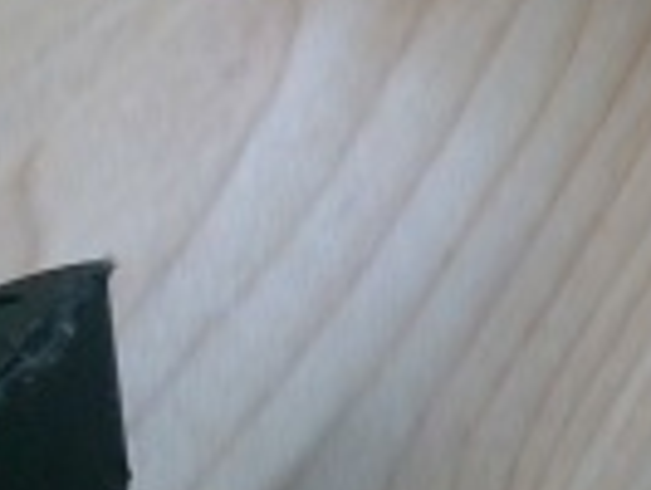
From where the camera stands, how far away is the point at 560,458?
119mm

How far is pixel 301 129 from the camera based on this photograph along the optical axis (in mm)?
143

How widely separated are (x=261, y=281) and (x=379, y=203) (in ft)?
0.060

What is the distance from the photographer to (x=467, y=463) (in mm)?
119

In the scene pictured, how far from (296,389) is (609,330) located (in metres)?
0.038

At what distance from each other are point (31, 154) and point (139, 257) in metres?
0.022

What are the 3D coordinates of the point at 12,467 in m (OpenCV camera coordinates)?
(-0.022, 0.016, 0.076)

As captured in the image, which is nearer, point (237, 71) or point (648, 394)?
point (648, 394)

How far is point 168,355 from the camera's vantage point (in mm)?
129

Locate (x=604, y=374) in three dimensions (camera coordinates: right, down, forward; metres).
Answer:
(0.033, 0.015, 0.123)

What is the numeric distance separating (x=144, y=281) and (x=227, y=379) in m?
0.017

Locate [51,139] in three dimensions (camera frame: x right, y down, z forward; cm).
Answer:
(-3.5, -1.3, 14.5)

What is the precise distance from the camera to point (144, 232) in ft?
0.450

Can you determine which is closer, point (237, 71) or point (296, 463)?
point (296, 463)

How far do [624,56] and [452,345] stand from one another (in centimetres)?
5.0

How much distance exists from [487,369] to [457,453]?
1.1cm

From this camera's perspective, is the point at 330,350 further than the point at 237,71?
No

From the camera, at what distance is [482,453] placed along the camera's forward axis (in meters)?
0.120

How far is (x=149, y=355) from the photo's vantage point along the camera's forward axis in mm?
129

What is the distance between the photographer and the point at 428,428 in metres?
0.122

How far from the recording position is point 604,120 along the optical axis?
5.56 inches
